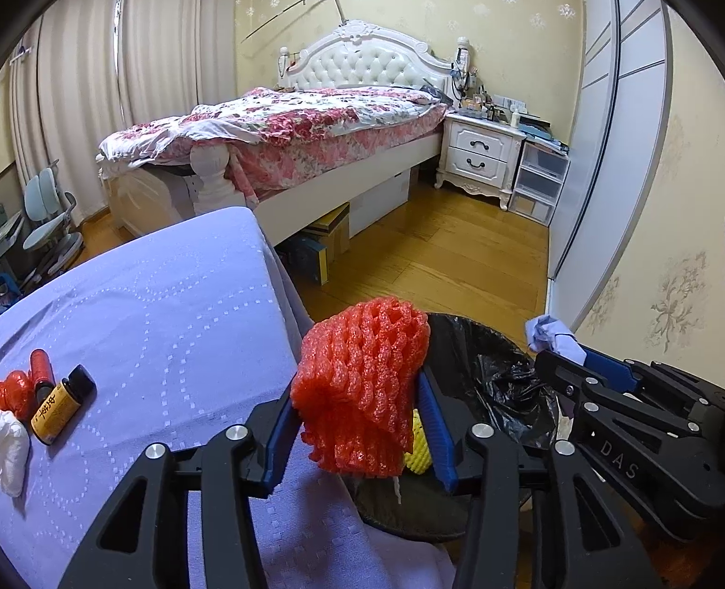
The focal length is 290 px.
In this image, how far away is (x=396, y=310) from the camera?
0.355ft

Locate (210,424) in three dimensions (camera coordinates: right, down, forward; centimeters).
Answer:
(-8.0, 6.8, 12.5)

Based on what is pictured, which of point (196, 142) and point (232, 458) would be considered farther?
point (196, 142)

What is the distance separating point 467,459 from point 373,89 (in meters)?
1.993

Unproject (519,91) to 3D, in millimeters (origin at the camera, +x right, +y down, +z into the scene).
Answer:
(1141, -1498, 1470)

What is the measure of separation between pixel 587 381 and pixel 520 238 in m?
1.641

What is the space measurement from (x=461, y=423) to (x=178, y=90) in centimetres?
329.4

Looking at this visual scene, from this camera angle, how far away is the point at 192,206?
770 mm

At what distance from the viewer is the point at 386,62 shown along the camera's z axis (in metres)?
1.763

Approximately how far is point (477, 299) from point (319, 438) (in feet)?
3.608

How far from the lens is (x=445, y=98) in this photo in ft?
5.193

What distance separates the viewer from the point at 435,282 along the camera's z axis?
3.753 ft

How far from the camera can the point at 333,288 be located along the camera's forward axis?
109.5cm

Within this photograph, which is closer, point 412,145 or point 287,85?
point 412,145

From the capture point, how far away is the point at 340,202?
3.588 feet

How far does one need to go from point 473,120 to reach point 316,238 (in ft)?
4.321

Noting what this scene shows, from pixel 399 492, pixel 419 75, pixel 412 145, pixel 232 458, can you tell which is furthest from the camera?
pixel 419 75

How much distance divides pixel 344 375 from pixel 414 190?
6.351 feet

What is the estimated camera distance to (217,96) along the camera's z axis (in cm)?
227.2

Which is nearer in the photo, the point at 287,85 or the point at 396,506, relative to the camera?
the point at 396,506

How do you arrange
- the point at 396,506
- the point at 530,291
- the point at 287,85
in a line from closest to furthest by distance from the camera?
the point at 396,506 → the point at 530,291 → the point at 287,85

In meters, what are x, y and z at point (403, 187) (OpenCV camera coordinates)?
(0.239, -0.624, 1.581)

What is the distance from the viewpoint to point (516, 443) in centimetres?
6.4
